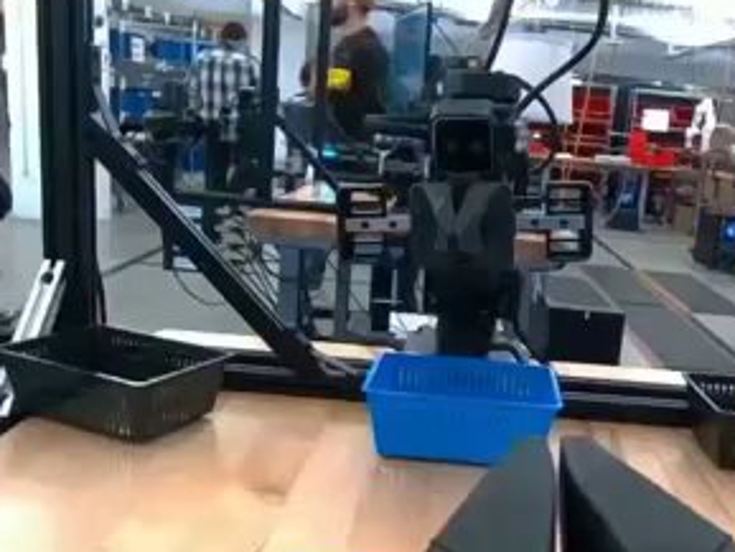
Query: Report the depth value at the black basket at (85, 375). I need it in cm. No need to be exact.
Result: ~62 cm.
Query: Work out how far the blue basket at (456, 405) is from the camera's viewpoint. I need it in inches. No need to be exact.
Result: ~25 in.
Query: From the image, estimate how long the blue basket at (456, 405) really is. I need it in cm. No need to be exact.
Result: ~14 cm.
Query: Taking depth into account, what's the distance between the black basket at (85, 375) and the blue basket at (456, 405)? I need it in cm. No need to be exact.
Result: ~28 cm.
